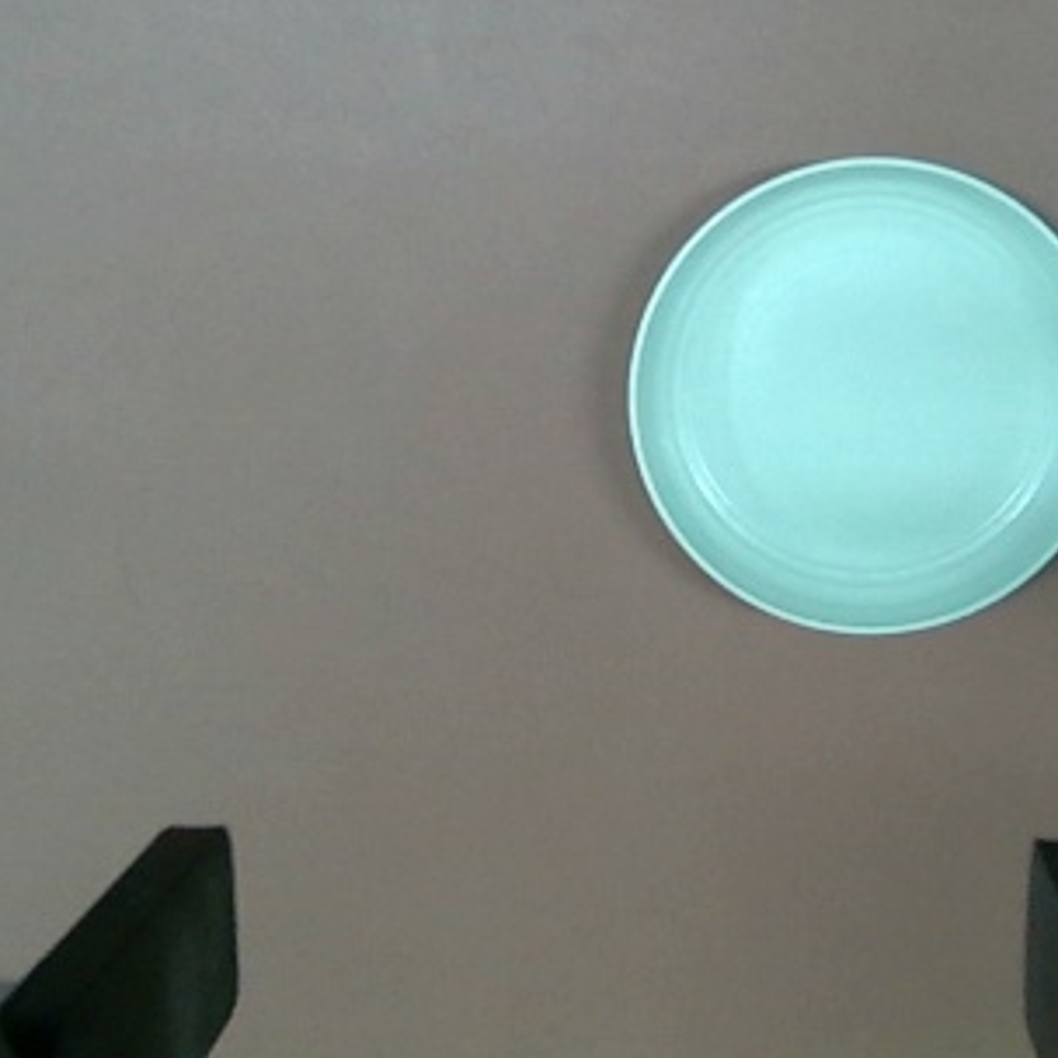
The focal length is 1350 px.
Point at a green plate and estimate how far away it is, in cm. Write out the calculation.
Position in the image: (875, 398)
Edge pixels: (873, 158), (873, 635)
Size in the image = 635 − 158 = 477 px
True size ≈ 20.0 cm
Depth = focal length × true size / size in the image = 1350 × 20.0 / 477 = 56.6 cm
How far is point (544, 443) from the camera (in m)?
0.590
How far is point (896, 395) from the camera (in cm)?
57.4
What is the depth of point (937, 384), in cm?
57.1
